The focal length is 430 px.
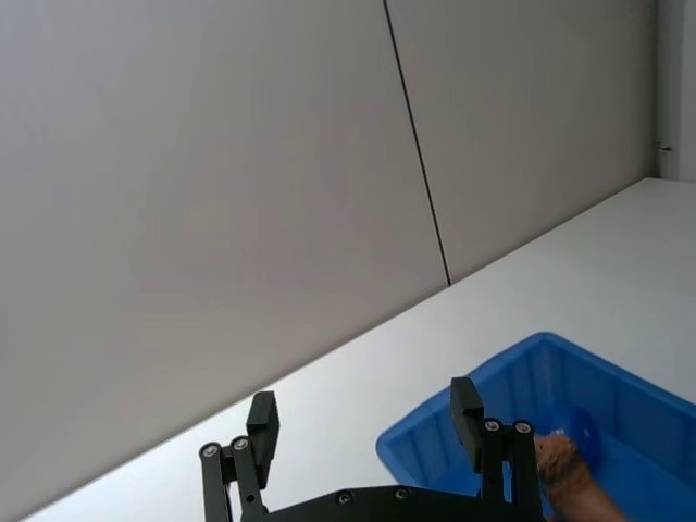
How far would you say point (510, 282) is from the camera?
568 millimetres

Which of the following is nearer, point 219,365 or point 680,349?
point 680,349

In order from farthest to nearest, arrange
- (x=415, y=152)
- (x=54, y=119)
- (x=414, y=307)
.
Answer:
1. (x=414, y=307)
2. (x=415, y=152)
3. (x=54, y=119)

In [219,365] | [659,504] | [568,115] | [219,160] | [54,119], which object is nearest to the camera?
[659,504]

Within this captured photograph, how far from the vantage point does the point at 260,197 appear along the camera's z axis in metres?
0.465

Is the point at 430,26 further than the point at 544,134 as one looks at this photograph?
No

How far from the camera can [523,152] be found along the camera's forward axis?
1.975ft

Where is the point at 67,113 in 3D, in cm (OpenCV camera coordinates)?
(-24.8, -12.4, 37.4)

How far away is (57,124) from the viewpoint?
373 mm

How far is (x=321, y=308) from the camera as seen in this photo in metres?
0.532

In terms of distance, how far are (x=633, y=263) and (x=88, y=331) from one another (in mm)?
623

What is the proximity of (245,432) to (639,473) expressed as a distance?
353mm

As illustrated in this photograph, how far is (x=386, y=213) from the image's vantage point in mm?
537

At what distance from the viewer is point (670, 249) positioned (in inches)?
20.86

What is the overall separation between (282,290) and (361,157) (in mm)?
182

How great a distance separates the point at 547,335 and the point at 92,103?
44.4 centimetres

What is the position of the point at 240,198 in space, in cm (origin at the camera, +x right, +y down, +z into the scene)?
(-11.6, -6.0, 45.6)

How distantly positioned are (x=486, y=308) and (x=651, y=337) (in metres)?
0.172

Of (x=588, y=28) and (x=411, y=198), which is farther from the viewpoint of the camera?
(x=588, y=28)

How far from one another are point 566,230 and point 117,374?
0.626 meters

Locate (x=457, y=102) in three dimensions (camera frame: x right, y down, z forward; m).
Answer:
(0.135, -0.191, 0.536)

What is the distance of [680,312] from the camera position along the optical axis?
1.419 ft

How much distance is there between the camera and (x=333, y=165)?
49.0cm
